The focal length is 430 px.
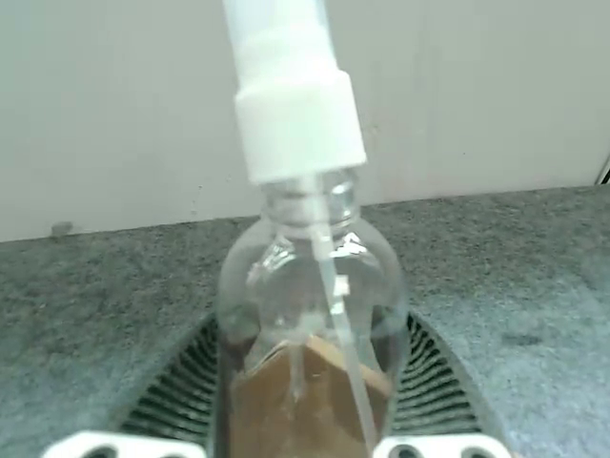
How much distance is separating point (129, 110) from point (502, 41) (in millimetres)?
222

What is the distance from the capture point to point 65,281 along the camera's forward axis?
221 millimetres

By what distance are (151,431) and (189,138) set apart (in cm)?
19.7

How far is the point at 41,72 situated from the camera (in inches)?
8.32

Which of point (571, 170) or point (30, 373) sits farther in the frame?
point (571, 170)

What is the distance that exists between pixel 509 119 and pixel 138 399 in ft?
0.95

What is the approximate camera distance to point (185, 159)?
253 millimetres

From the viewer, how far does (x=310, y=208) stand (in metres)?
0.09

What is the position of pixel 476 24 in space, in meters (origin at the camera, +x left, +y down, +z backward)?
(-0.093, -0.120, -0.253)

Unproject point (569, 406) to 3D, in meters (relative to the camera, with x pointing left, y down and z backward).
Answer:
(-0.099, 0.069, -0.168)

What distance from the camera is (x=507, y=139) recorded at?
0.30 metres

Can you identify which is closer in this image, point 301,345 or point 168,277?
point 301,345

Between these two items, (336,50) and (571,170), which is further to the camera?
(571,170)

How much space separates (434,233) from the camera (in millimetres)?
270

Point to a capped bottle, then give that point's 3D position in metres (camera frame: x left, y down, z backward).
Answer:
(311,268), at (0.001, 0.008, -0.090)

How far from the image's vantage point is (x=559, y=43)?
27.2 centimetres

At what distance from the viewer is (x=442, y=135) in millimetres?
288

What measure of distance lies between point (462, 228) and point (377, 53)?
11.9 cm
